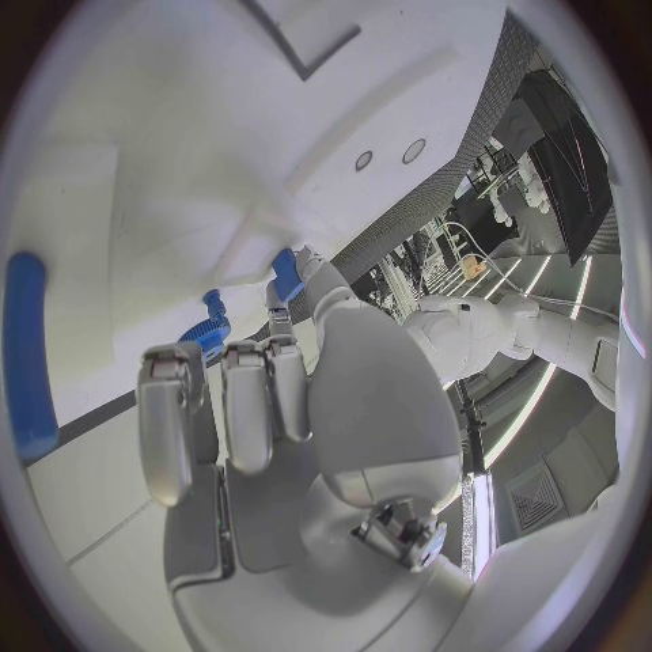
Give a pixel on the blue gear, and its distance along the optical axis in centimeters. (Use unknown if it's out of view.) column 207, row 330, 15.5 cm
